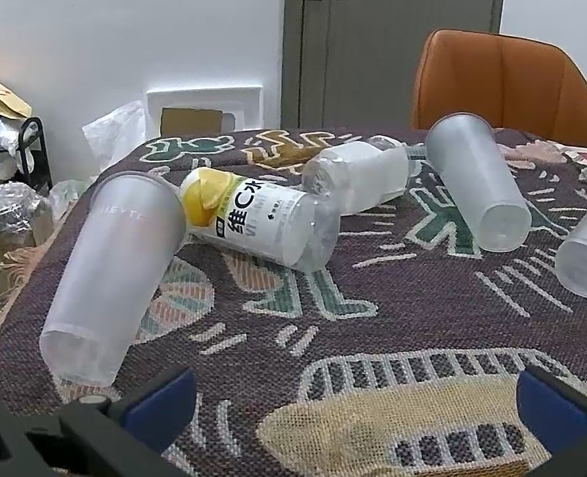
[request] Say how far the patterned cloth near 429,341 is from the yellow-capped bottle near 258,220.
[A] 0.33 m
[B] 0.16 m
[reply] [B] 0.16 m
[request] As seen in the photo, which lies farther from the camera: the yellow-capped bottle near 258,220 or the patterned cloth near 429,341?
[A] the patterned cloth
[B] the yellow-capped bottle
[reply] [B] the yellow-capped bottle
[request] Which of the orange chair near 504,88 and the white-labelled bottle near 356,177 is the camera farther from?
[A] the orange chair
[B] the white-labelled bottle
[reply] [A] the orange chair
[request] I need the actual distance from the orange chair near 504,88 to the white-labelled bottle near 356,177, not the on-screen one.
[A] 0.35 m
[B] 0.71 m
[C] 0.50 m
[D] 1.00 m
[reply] [B] 0.71 m
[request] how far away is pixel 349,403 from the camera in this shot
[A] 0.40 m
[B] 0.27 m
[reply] [B] 0.27 m
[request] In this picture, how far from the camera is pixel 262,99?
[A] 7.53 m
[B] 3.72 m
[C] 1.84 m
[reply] [C] 1.84 m
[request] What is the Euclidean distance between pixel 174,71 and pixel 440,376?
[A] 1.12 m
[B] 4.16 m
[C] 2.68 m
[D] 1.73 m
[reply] [D] 1.73 m
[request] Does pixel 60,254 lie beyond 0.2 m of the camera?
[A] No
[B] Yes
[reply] [B] Yes
